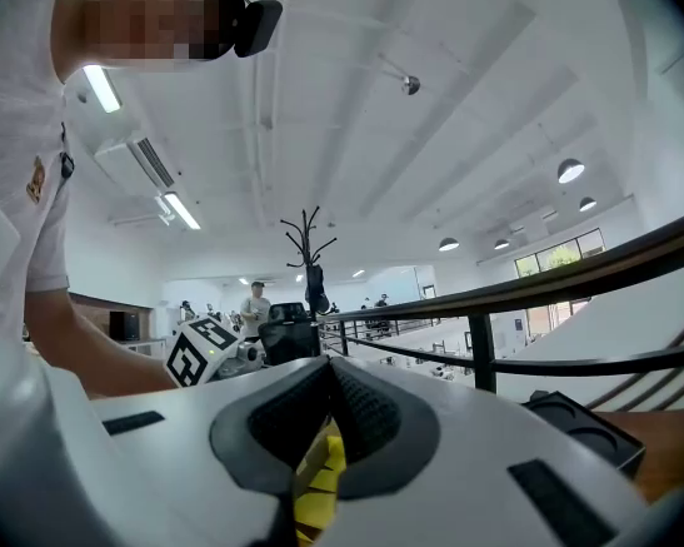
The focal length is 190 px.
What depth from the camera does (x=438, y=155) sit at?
11.956 feet

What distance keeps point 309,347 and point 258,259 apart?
12.964 feet

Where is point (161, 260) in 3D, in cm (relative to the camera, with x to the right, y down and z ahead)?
(-518.5, -28.1, 410.2)

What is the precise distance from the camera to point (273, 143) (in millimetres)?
2556

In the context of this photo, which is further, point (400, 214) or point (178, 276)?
point (400, 214)

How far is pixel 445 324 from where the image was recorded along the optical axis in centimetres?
601.9

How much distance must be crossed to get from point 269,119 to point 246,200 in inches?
86.19

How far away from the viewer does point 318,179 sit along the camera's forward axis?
3.98m

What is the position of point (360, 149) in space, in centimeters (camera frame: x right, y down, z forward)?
(41.1, -246.8, 334.0)

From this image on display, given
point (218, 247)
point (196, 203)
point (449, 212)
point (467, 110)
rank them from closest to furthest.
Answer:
point (467, 110) → point (196, 203) → point (218, 247) → point (449, 212)

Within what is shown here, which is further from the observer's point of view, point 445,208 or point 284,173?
point 445,208

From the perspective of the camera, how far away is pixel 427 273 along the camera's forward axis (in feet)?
22.40

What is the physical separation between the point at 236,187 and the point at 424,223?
20.125 ft

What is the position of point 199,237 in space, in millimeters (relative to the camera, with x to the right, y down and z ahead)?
(-4116, -1008, 4542)

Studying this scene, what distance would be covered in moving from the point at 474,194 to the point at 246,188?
6396mm

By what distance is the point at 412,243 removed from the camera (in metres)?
6.41

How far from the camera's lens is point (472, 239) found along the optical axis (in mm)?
7224

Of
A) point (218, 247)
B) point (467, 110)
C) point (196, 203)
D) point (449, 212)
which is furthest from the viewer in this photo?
point (449, 212)

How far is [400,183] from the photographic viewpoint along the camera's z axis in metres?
4.50

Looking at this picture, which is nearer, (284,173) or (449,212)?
(284,173)

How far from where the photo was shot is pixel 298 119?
245.0 cm

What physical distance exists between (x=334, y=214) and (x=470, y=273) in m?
6.06

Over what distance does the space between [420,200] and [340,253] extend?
2.98m
